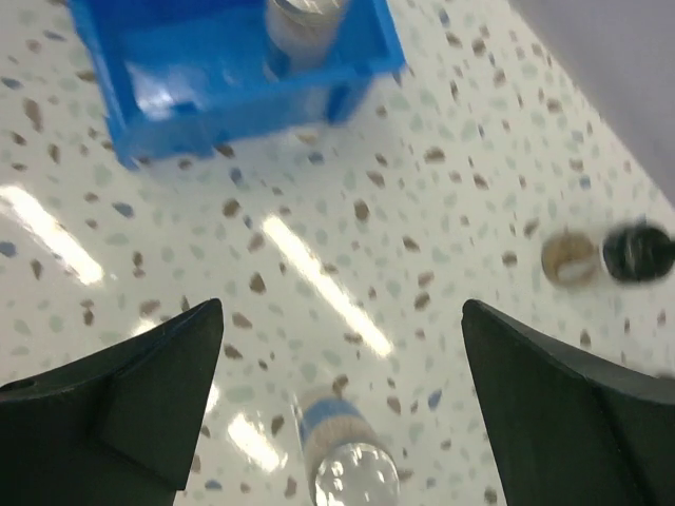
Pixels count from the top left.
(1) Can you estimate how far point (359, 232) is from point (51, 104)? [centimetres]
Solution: ~30.9 centimetres
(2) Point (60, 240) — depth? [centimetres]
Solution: ~37.0 centimetres
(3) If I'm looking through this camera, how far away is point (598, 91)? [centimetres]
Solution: ~49.1 centimetres
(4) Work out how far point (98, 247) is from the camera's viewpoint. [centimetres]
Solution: ~37.6 centimetres
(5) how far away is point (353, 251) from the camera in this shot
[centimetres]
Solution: ~42.3 centimetres
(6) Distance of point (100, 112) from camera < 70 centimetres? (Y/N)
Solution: Y
